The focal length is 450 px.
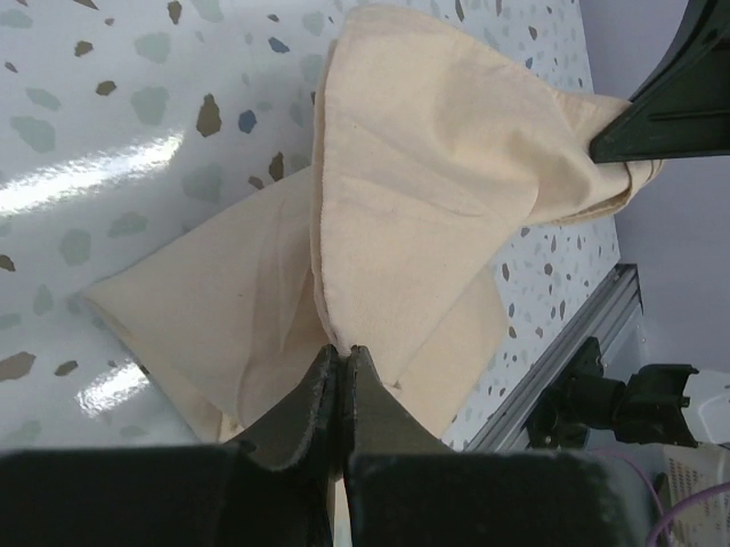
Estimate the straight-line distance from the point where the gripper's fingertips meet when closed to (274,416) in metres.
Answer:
0.061

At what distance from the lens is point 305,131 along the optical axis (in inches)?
12.42

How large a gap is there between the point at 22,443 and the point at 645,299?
85.3 centimetres

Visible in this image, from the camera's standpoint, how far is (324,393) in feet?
0.331

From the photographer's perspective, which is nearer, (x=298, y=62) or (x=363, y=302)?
(x=363, y=302)

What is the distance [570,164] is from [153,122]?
0.765 feet

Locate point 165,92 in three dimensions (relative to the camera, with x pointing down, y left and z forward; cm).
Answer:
(-10.6, 11.8, 25.3)

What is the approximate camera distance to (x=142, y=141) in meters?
0.246

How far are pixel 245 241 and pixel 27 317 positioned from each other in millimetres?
112

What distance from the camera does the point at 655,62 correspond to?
23.66 inches

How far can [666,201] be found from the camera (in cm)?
67.3

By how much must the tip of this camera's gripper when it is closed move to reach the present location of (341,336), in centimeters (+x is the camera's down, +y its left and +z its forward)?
(-0.5, 0.2, 0.0)

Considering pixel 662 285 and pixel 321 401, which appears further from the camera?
pixel 662 285

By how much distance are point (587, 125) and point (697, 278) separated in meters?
0.587

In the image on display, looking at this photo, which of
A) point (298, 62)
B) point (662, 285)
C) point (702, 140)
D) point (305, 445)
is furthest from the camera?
point (662, 285)

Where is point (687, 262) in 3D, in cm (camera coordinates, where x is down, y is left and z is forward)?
(-2.3, -49.9, 69.7)

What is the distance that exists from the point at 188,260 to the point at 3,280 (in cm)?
8.3

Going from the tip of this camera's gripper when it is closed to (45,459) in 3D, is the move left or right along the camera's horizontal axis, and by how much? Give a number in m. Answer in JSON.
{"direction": "left", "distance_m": 0.016}

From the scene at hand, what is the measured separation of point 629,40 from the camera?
60.9 cm

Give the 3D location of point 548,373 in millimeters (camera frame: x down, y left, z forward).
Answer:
(122, -223, 563)

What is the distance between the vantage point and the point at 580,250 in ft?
2.046

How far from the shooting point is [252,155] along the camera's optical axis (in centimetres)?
29.0

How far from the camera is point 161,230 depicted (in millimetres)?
254

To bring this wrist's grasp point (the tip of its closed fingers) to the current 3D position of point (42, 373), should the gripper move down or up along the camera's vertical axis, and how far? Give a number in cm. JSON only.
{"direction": "down", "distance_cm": 2.3}

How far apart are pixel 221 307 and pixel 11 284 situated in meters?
0.096

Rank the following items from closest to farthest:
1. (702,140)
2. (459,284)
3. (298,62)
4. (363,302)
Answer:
(363,302)
(459,284)
(702,140)
(298,62)

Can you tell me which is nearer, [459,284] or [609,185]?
[459,284]
